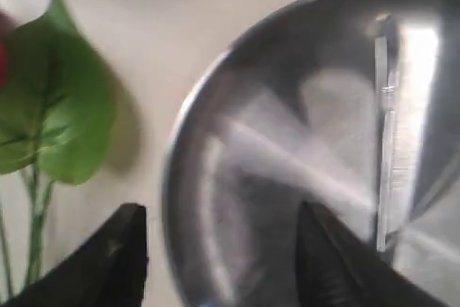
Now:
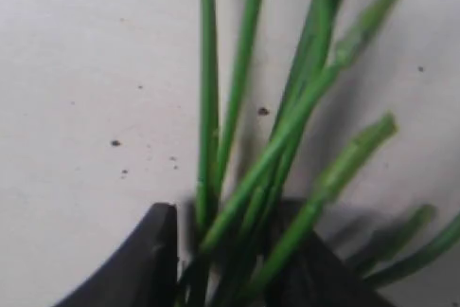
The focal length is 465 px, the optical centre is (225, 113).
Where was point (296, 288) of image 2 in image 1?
on the gripper
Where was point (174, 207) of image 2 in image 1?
on the gripper
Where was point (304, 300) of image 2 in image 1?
on the gripper
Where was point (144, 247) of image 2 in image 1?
on the gripper
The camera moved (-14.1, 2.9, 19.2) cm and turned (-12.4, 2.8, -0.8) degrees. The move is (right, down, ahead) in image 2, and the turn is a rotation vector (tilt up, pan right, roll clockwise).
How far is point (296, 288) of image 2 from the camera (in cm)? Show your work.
Same point in image 1: it moves with the camera, so can't triangulate
Estimated depth ≈ 8.3 cm
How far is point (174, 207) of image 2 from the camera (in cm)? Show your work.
Same point in image 1: it moves with the camera, so can't triangulate
Estimated depth ≈ 11.2 cm
